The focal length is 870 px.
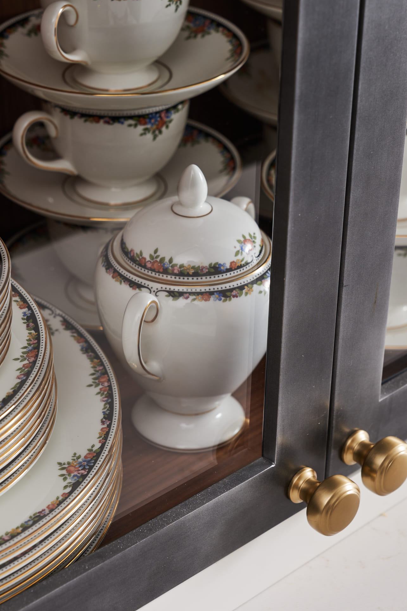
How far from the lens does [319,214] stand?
398mm

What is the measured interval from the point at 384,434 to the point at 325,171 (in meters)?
0.20

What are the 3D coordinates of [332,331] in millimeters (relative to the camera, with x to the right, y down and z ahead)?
(65, 13, 441)

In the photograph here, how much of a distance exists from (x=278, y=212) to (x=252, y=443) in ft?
0.43

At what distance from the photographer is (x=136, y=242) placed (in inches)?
17.7

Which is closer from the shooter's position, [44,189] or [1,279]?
[1,279]

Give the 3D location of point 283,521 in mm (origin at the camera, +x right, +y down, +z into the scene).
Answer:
(45, 123, 496)

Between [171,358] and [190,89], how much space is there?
15cm

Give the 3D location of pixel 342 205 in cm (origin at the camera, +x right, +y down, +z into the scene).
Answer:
(6, -5, 41)

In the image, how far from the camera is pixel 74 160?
51cm

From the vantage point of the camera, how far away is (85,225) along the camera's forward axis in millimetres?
498

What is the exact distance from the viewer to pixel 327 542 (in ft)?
1.79

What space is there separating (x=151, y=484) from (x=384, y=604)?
0.18 metres

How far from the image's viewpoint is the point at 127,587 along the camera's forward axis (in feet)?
1.37

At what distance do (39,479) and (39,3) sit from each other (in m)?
0.29

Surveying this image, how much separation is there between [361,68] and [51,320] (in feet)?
0.74

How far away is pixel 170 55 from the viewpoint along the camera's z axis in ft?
1.66

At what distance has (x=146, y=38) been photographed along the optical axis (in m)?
0.48

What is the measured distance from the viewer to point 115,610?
0.42 m

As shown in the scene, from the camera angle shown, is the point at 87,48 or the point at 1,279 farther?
the point at 87,48
